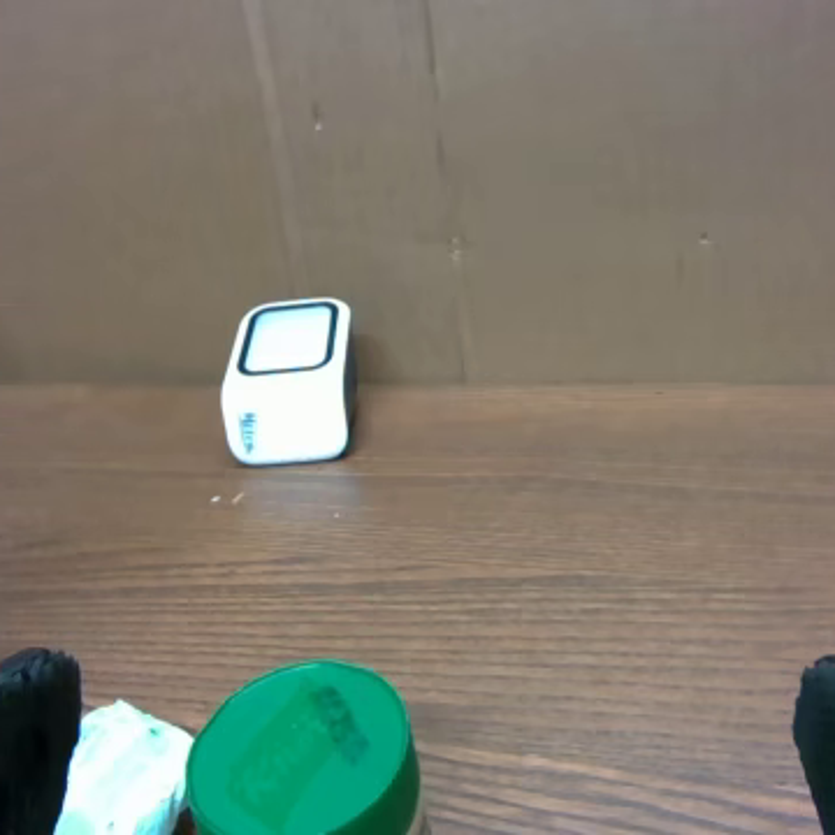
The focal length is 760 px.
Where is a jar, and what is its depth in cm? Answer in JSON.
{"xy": [300, 766], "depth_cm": 21.2}
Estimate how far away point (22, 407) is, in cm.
72.1
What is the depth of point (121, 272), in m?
0.711
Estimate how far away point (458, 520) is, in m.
0.463
